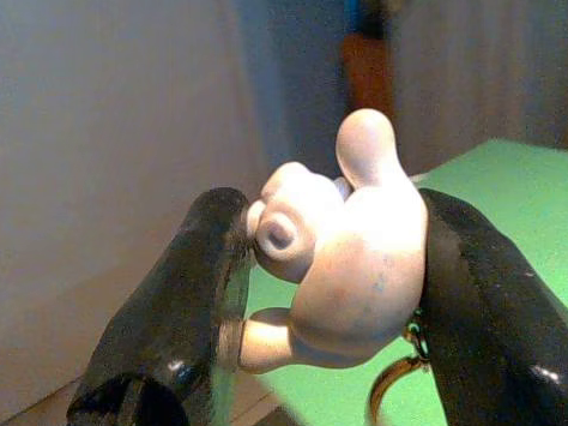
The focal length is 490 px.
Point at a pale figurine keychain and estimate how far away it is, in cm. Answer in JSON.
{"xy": [340, 238], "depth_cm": 8.0}
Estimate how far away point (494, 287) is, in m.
0.07
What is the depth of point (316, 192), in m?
0.09
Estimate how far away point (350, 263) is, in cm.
7.7
